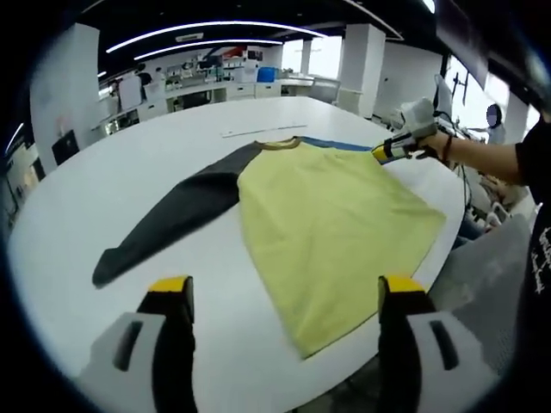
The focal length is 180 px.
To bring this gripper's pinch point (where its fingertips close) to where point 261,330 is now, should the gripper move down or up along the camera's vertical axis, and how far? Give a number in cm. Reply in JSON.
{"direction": "down", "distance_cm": 7.8}

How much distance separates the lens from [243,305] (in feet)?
0.554

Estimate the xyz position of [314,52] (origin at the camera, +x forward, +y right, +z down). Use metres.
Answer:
(4.542, 1.057, -5.131)

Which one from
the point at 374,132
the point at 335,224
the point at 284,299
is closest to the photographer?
the point at 284,299

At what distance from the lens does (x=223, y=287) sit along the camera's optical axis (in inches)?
7.17

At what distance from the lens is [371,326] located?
0.150 meters

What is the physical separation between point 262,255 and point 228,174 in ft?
0.536

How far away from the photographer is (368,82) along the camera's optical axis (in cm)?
334.0

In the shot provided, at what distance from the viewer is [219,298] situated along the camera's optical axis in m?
0.172

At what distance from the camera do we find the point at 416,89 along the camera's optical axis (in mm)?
3029

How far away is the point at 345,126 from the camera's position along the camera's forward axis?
2.172ft

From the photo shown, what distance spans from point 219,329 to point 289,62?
743.4 cm

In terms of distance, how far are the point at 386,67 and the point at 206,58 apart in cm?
547.2

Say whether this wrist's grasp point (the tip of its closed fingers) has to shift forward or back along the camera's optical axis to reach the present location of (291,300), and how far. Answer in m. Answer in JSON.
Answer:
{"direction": "forward", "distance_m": 0.052}

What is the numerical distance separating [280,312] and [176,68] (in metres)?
6.629

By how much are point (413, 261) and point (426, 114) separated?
26.7 cm

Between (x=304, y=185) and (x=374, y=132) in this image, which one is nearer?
(x=304, y=185)

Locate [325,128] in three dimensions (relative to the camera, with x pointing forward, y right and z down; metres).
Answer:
(0.608, 0.153, -0.269)

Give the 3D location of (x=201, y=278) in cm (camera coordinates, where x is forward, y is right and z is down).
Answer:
(18.7, -9.6, 8.9)

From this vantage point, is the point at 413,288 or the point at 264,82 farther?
the point at 264,82

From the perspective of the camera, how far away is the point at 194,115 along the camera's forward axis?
0.711 m

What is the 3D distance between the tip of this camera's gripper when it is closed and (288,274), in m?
0.083

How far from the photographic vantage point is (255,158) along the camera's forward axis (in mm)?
389

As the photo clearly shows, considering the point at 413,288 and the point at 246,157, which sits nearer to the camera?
the point at 413,288

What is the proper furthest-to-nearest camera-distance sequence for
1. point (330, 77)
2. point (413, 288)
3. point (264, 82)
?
point (330, 77), point (264, 82), point (413, 288)

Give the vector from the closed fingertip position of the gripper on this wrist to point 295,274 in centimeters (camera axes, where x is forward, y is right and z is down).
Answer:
(7.7, 1.7, 3.2)

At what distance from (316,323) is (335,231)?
0.444 ft
